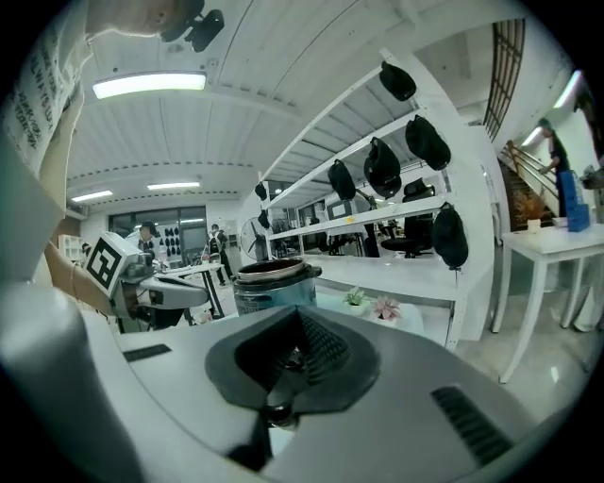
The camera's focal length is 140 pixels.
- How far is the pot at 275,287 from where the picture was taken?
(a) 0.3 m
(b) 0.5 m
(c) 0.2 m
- a
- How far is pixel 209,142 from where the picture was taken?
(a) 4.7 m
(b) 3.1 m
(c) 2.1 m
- c
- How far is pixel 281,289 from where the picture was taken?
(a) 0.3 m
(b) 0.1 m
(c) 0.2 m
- a
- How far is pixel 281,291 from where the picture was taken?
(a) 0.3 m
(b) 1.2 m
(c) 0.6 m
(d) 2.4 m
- a
